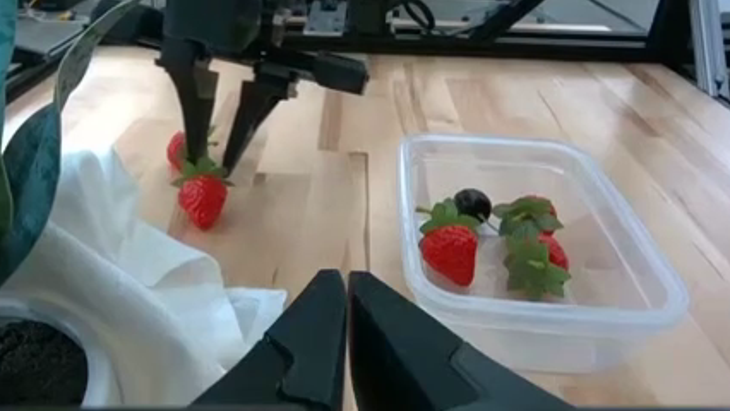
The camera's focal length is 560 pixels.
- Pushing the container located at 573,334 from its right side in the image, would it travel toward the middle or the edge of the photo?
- the middle
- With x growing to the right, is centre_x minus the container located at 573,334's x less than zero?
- yes
